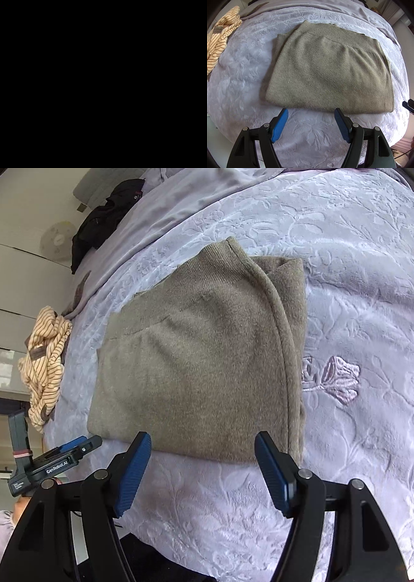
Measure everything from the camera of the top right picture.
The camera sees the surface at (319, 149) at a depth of 14.6 centimeters.
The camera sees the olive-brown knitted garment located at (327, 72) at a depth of 18.4 centimeters.
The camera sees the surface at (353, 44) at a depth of 20.1 centimeters.
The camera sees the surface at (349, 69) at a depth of 18.6 centimeters.
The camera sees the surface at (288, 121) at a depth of 16.7 centimeters.
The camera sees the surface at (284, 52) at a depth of 18.4 centimeters.
